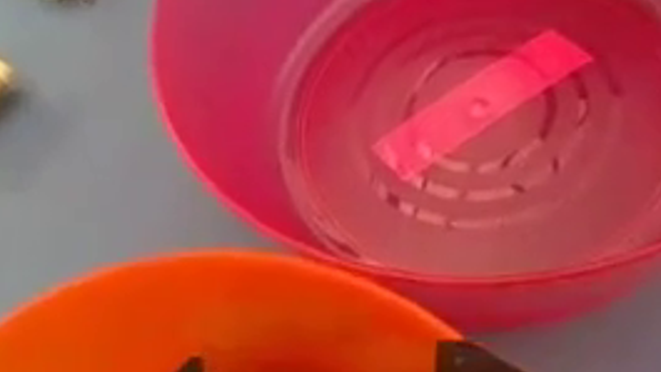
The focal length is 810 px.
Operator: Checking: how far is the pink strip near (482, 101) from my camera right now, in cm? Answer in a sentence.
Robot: The camera sees the pink strip near (482, 101) at a depth of 18.5 cm.
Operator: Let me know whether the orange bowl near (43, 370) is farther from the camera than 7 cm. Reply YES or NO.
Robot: YES.
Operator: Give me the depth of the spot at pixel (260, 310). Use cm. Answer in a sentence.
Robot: Along the camera's viewing axis, the spot at pixel (260, 310) is 13.2 cm out.
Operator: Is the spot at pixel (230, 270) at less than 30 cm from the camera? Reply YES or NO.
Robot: YES.
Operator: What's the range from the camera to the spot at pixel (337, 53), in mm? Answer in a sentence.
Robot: Seen from the camera, the spot at pixel (337, 53) lies at a depth of 197 mm.
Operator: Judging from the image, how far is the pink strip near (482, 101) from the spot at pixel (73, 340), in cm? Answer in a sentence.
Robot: Between the pink strip near (482, 101) and the spot at pixel (73, 340), the distance is 10.3 cm.
